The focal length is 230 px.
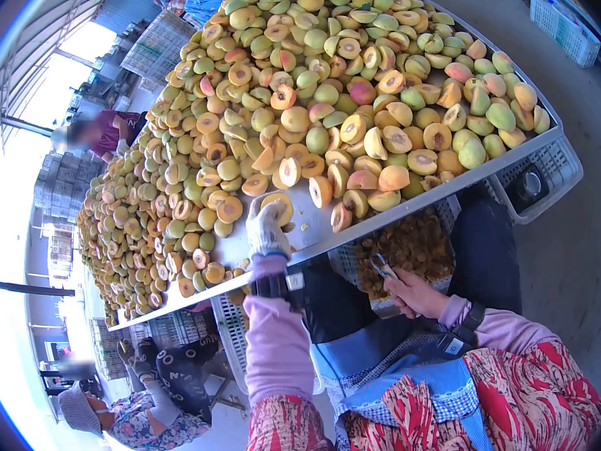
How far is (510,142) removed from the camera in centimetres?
27.0

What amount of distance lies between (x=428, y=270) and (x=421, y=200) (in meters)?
0.394

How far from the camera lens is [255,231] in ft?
1.252

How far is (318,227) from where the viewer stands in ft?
1.568

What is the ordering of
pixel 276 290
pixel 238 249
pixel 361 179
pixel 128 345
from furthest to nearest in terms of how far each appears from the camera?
pixel 128 345, pixel 238 249, pixel 361 179, pixel 276 290

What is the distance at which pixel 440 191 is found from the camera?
0.329 m

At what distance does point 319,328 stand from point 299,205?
0.264 meters

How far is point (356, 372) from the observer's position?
1.148 ft

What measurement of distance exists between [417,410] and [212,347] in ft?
3.064

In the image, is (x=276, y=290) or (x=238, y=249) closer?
(x=276, y=290)

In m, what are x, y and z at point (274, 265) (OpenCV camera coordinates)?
(-0.042, 0.063, 0.363)

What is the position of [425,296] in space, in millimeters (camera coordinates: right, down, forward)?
(197, 111, 313)

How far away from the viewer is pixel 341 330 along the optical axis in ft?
1.242

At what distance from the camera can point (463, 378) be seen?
172 mm

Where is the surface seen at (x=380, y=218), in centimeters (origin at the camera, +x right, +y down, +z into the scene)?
(13.6, -1.2, 37.6)

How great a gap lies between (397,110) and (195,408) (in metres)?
1.254

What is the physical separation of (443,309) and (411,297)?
2.33 inches

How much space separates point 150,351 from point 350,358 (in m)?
1.281

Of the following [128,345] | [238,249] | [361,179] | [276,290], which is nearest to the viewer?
[276,290]

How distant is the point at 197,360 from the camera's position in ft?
2.530

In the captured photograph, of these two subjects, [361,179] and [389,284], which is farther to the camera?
[361,179]

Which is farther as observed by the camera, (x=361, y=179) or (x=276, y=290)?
(x=361, y=179)

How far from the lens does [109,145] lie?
1.350 metres
